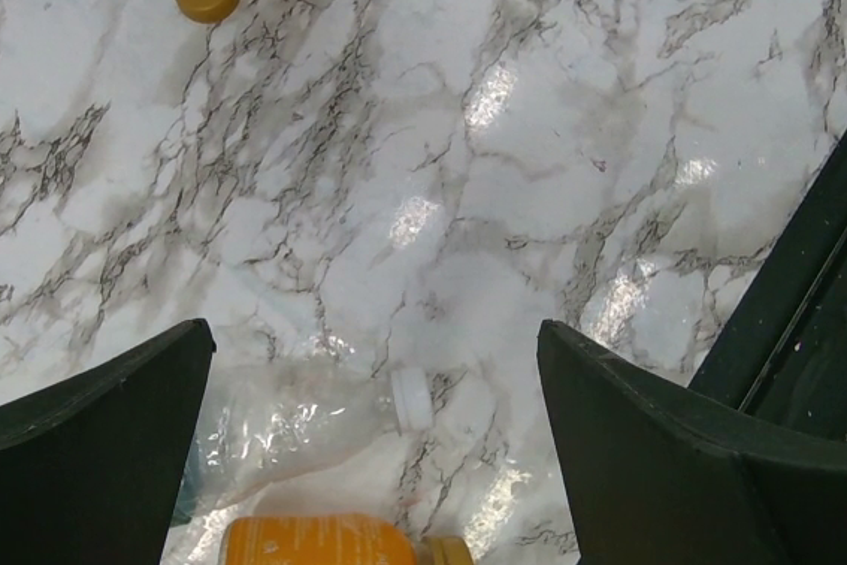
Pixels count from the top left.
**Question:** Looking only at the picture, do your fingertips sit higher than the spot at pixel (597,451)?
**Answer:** Yes

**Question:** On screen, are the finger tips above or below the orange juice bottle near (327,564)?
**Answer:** Above

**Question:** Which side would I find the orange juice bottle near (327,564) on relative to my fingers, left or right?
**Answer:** Left

